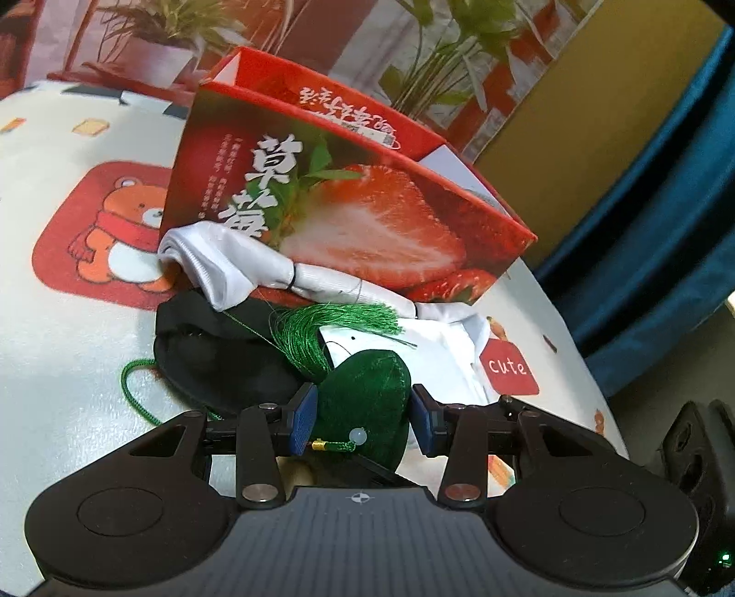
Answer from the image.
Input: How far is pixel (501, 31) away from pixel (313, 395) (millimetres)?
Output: 767
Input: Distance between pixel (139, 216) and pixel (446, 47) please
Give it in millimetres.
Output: 632
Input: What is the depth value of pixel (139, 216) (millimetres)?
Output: 230
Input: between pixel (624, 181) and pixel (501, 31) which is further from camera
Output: pixel (624, 181)
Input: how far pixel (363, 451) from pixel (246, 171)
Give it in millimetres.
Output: 173
